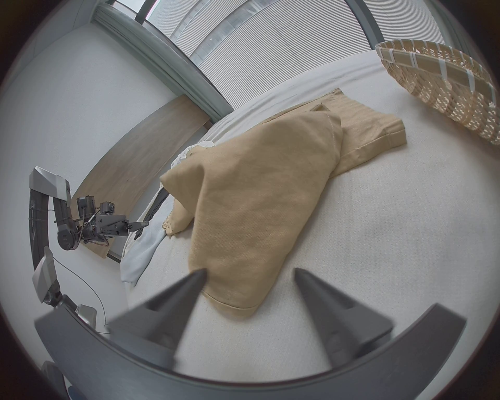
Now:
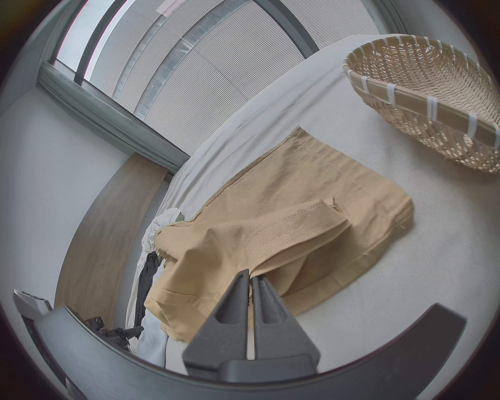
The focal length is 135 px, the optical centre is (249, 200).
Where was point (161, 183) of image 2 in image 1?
[200, 127]
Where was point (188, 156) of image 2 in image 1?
[233, 109]
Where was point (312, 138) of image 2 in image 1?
[345, 96]
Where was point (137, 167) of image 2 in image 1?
[183, 107]
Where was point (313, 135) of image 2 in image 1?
[347, 95]
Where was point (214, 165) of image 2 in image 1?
[257, 112]
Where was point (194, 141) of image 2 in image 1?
[243, 97]
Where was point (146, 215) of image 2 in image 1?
[179, 151]
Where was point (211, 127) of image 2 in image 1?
[263, 88]
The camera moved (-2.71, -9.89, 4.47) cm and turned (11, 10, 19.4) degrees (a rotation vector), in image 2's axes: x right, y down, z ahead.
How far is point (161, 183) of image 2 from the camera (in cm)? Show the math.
Same point in image 1: (200, 127)
Lens distortion: too large to triangulate
Estimated depth ≈ 113.6 cm
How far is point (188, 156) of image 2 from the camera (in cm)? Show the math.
Same point in image 1: (233, 109)
Lens distortion: too large to triangulate
Estimated depth ≈ 118.0 cm
